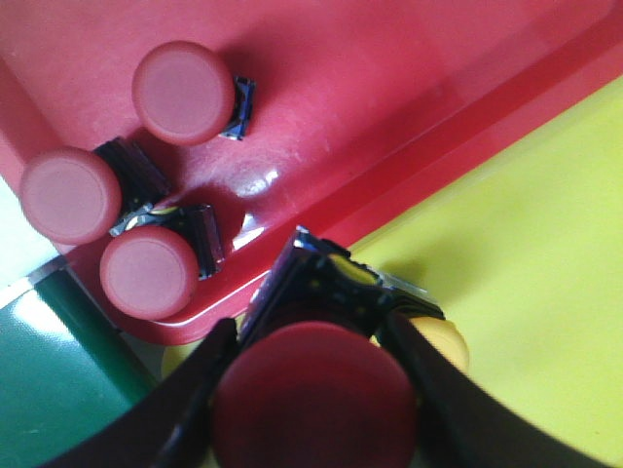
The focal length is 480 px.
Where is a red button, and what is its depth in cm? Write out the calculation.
Location: (70, 190)
Edge pixels: (70, 147), (70, 244)
Size in pixels = 244 − 147 = 97 px
Real size ≈ 3.8 cm
Distance = focal length × real size / size in pixels = 480 × 3.8 / 97 = 18.8 cm
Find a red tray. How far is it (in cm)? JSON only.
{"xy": [384, 97], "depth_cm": 25.5}
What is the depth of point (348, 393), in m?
0.074
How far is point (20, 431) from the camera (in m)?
0.209
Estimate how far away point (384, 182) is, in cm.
24.3
